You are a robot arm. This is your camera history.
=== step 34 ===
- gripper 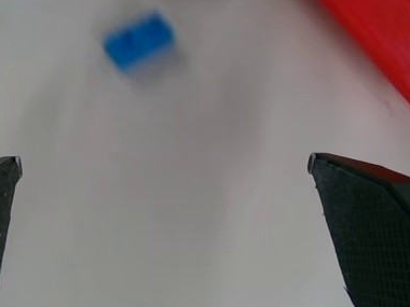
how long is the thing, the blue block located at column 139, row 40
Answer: 3.3 centimetres
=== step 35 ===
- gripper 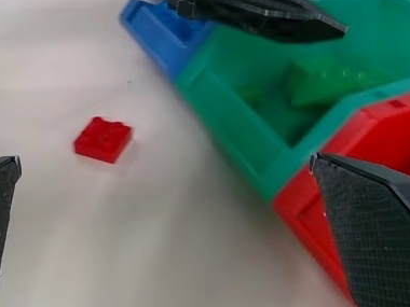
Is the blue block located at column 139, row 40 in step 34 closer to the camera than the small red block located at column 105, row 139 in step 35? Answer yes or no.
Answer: Yes
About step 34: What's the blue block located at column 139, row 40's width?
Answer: 2.0 centimetres
